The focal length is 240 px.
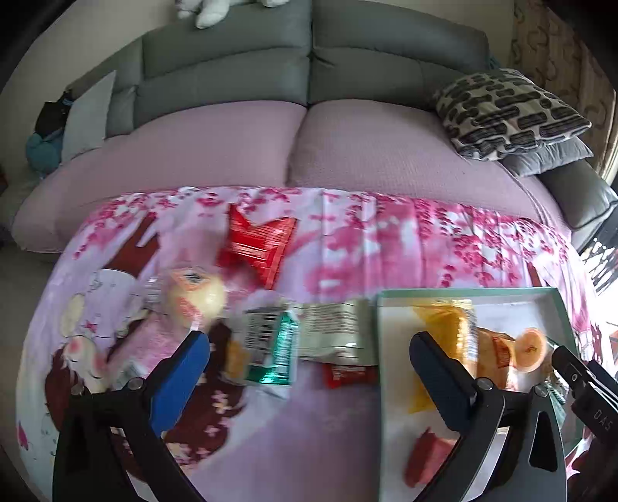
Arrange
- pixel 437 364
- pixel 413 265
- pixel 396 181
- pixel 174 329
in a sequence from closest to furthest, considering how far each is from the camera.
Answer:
pixel 437 364
pixel 174 329
pixel 413 265
pixel 396 181

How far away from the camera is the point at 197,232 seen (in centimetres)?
27.2

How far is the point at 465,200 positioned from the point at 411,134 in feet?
0.713

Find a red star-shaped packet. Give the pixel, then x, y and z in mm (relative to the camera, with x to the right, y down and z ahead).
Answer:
[255,247], at (-49, -17, 216)

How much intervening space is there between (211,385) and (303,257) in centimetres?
15.9

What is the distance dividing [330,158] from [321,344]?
1.101 ft

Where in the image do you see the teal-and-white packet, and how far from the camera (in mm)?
[274,348], 159 mm

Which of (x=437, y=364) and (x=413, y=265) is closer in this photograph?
(x=437, y=364)

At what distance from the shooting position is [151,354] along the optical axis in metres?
0.163

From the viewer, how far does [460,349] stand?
0.143 m

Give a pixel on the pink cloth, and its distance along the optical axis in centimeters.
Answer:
[348,239], 26.8 centimeters

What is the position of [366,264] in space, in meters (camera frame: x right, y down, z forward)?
(0.062, -0.001, 0.247)

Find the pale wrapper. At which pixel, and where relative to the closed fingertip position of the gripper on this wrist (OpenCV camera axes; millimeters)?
[336,328], offset (23, 16, 56)

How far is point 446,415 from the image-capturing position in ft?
0.213

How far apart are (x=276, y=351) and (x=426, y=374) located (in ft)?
0.340

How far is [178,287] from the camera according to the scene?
0.577 feet

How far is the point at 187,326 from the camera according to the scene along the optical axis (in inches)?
6.65

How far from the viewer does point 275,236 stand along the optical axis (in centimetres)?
22.0

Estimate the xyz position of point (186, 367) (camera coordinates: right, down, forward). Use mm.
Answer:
(-50, 42, 82)

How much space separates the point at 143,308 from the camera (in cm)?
21.0

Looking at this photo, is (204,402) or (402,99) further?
(402,99)

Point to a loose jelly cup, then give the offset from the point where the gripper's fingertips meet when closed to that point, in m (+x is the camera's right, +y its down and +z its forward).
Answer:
[193,294], offset (-0.092, -0.012, 0.045)
